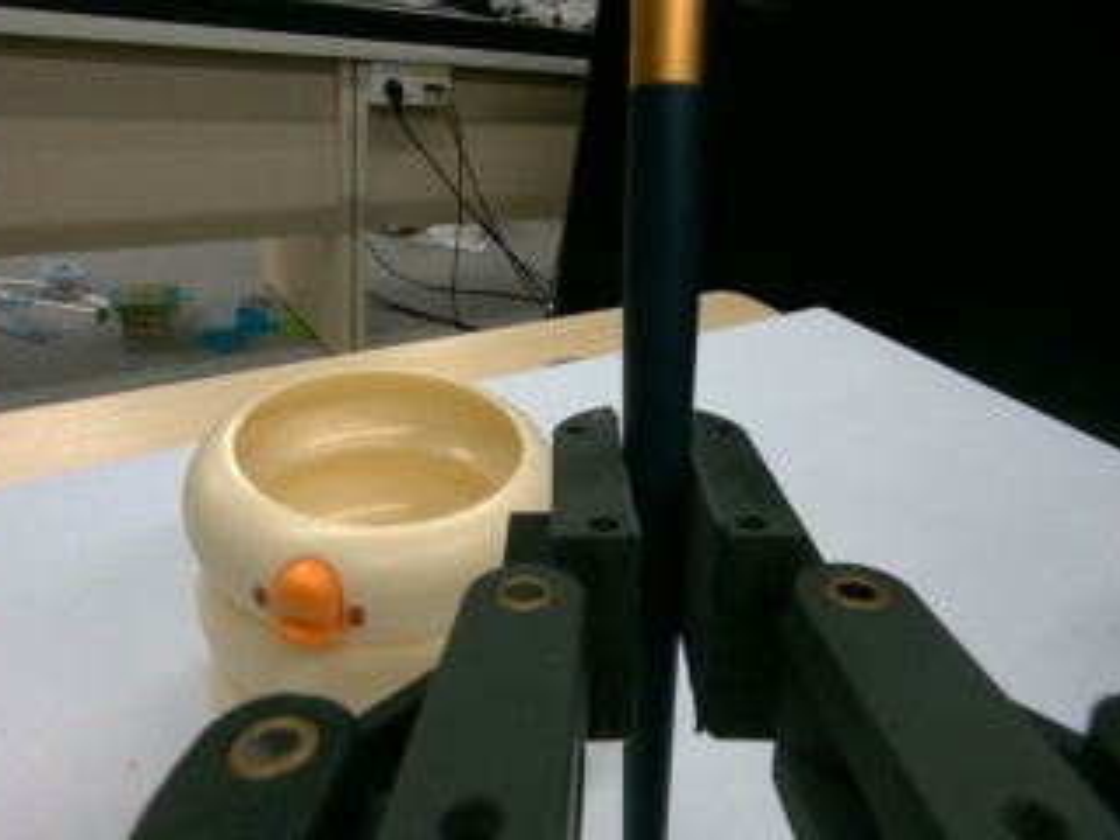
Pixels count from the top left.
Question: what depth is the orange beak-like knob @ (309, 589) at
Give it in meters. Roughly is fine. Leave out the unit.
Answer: 0.17

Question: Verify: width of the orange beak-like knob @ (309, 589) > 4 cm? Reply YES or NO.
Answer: NO

